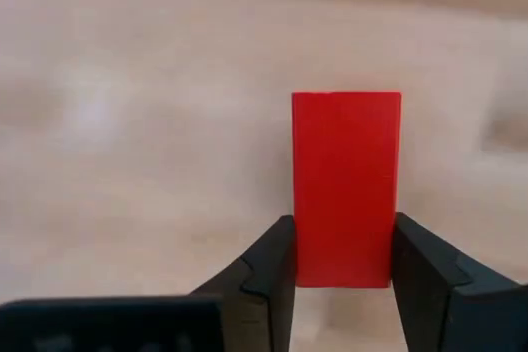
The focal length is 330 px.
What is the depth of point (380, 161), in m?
0.091
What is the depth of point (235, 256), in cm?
14.1
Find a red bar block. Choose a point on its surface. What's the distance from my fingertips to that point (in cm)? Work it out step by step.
Where the fingertips would meet: at (340, 228), depth ≈ 10.9 cm
Red bar block: at (346, 122), depth ≈ 9.0 cm
Forward = object depth - fingertip depth = 9.0 - 10.9 = -1.9 cm
Right of the fingertips ≈ 0.0 cm
Down from the fingertips ≈ -3.3 cm
Total distance = √(forward² + right² + down²) = √((-1.9)² + 0.0² + (-3.3)²) = 3.8 cm
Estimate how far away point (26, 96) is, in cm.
14.0
